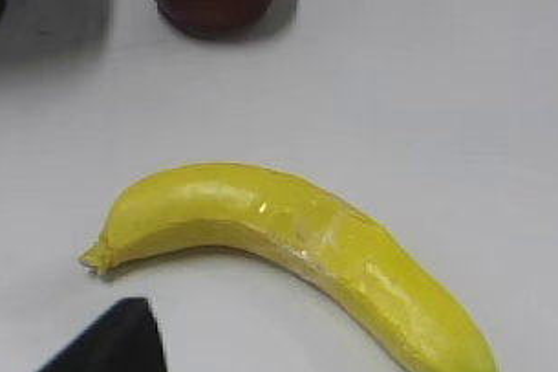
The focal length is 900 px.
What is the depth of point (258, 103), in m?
0.428
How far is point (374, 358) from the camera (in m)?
0.352
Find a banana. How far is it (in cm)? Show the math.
Position in the image: (271, 215)
Opposite edges: (119, 196), (477, 326)
Size in pixels = sqrt((477 - 119)^2 + (326 - 196)^2) = 381 px
Physical size ≈ 15.2 cm
Depth = focal length * physical size / size in pixels = 900 * 15.2 / 381 = 35.9 cm
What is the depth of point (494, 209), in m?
0.396
